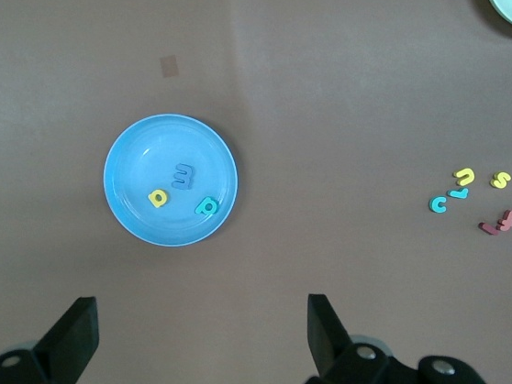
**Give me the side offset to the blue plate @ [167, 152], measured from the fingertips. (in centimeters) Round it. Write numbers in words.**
left by eight centimetres

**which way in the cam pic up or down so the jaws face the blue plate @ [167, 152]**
up

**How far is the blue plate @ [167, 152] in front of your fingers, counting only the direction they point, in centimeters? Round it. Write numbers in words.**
thirty-eight centimetres

